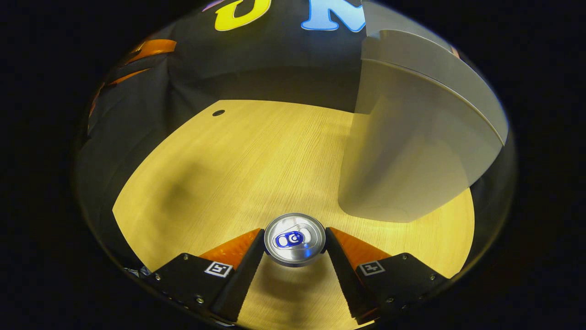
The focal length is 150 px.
Tell me how far into the scene the table located at 257,156 sits, measured from the camera. Answer in millimetres.
Its depth is about 340 mm.
The can located at 294,238 and the spot at 338,155: which of them is farther from the lens?
The spot at 338,155 is further away.
What's farther from the viewpoint: the spot at 176,206 or the spot at 379,150?
It's the spot at 176,206.
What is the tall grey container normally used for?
It is normally used for holding rubbish.
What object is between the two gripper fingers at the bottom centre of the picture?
A drink can
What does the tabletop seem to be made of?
It seems to be made of light-coloured wood or a wood-look laminate.
Is the camera more than 80 mm away from the bin located at 403,156? Reply YES or NO.
YES
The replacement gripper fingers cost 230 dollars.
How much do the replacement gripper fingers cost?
230 dollars
